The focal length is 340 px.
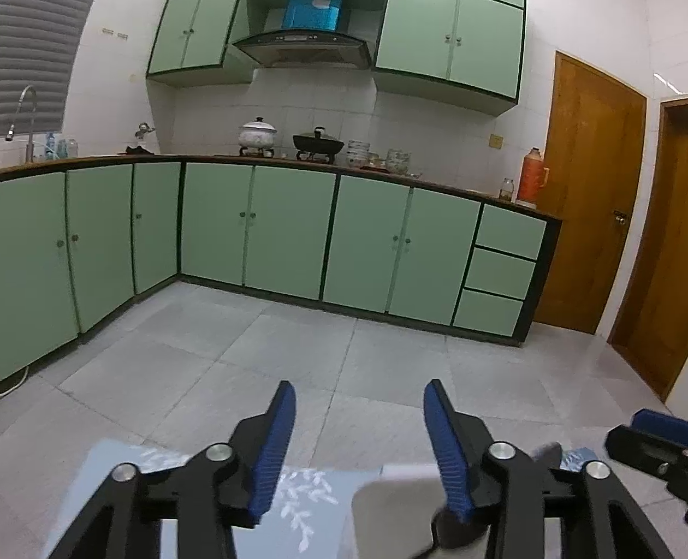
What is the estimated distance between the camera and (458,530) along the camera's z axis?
0.130m

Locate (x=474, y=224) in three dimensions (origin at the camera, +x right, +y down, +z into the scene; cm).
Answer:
(65.3, -28.3, 158.2)

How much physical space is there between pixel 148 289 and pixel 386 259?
132.4cm

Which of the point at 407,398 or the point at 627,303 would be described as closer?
the point at 407,398

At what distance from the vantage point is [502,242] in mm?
1579

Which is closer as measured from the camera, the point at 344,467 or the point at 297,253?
the point at 344,467

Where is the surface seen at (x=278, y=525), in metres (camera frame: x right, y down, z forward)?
(-0.057, 0.200, 0.216)

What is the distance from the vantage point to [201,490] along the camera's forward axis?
6.2cm

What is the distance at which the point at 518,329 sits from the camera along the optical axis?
1.699 meters

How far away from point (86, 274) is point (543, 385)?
217.8 cm

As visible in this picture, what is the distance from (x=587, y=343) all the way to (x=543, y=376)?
904 mm

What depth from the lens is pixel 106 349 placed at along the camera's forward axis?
1.149m

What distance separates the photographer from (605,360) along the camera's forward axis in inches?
67.79

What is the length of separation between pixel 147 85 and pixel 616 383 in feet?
11.855

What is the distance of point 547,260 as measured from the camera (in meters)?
1.557

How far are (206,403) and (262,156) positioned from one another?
54.29 inches

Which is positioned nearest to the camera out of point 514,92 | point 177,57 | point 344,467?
point 344,467

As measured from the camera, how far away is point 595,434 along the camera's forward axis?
3.364 feet

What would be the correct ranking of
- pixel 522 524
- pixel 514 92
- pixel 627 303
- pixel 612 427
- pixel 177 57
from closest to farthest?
pixel 522 524
pixel 612 427
pixel 514 92
pixel 177 57
pixel 627 303

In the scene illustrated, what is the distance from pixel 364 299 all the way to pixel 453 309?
0.487m

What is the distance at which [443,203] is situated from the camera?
157.8 centimetres

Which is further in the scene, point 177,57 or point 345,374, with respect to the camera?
point 177,57

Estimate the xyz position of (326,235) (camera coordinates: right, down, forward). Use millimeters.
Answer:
(-92, -231, 1730)
